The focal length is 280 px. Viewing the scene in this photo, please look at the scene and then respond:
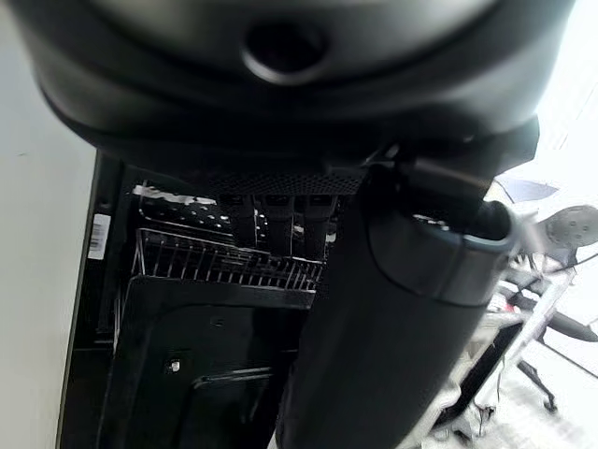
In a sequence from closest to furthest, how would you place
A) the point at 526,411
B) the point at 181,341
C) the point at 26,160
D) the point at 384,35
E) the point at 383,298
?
1. the point at 384,35
2. the point at 383,298
3. the point at 181,341
4. the point at 26,160
5. the point at 526,411

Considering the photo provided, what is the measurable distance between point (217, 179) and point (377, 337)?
0.182ft

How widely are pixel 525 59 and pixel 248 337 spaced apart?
7.83 inches

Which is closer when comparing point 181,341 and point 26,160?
point 181,341

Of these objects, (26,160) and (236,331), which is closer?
(236,331)

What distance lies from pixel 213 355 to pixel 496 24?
20.9cm

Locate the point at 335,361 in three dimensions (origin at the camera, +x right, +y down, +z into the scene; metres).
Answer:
(0.006, 0.032, 0.073)

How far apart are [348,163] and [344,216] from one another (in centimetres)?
1.5

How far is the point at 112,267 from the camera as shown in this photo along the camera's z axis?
383 mm

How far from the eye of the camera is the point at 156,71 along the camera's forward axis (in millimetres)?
45

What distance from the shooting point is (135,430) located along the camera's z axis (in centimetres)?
18.3

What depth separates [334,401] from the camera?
76 mm

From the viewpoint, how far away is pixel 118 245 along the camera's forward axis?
37.7cm

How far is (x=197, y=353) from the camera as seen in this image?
0.18 m

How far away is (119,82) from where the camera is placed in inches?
1.85

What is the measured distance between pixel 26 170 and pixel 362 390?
392 mm

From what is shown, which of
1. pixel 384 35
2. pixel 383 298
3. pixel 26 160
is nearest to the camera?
pixel 384 35

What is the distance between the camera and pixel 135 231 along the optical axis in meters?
0.38

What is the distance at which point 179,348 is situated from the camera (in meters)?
0.18

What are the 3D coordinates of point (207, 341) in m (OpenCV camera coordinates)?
(-0.067, 0.069, 0.184)

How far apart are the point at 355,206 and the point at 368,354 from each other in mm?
36

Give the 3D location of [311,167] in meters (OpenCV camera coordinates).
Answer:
(0.000, -0.015, 0.062)

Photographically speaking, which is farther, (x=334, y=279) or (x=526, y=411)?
(x=526, y=411)
